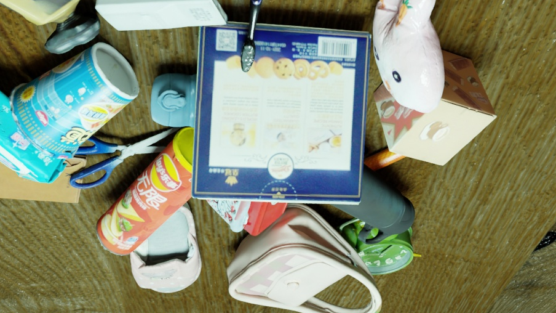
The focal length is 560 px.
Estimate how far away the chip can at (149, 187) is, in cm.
74.1
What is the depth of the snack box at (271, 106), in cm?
59.5
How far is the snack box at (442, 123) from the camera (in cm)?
64.3
